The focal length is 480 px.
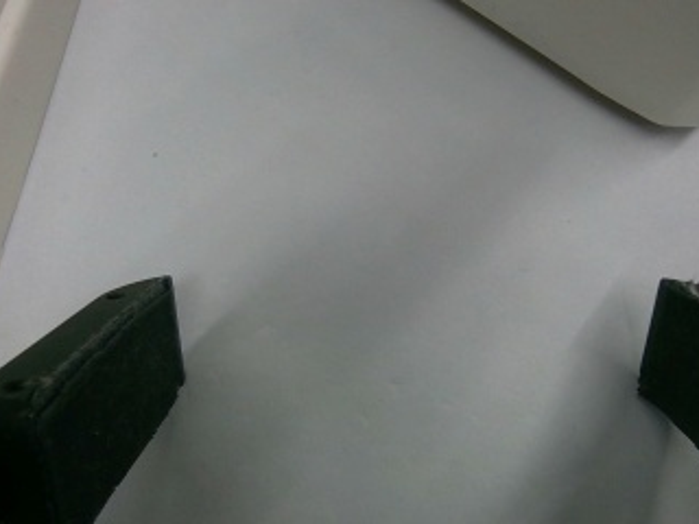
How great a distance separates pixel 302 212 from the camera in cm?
11.5

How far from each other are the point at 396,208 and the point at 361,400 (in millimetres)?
46

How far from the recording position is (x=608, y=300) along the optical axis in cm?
10.3

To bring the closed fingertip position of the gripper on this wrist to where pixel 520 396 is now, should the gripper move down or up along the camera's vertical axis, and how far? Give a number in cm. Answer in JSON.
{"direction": "down", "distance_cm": 2.0}

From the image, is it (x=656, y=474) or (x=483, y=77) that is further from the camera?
(x=483, y=77)

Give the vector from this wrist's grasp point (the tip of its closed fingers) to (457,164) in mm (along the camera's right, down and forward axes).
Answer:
(13, -32, 7)

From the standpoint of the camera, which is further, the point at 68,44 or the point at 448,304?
the point at 68,44

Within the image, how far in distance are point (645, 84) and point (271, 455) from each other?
0.119 meters

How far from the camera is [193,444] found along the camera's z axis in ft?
0.307

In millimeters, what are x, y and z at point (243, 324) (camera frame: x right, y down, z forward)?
(-23, 13, 104)

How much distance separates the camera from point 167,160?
0.123 metres

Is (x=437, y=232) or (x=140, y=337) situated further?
(x=437, y=232)

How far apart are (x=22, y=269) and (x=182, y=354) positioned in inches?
1.76

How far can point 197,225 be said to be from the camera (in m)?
0.115

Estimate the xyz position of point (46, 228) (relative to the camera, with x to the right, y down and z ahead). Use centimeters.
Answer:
(-7.2, -0.8, 11.6)

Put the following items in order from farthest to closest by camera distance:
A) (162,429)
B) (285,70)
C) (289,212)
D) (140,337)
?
(285,70) → (289,212) → (162,429) → (140,337)

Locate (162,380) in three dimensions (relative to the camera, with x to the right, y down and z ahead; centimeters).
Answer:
(-3.2, 2.0, 8.2)

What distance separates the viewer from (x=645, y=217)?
112 millimetres

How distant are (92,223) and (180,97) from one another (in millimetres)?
42

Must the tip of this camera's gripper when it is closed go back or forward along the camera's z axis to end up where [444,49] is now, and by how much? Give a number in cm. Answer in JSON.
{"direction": "forward", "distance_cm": 2.4}

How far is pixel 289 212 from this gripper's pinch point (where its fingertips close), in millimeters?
35

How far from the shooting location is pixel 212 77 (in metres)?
0.135

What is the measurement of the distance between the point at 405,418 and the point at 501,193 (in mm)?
59

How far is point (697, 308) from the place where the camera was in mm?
70

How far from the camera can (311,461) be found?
0.300ft

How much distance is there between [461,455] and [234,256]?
6.5 centimetres

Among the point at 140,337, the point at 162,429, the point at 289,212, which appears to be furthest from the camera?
the point at 289,212
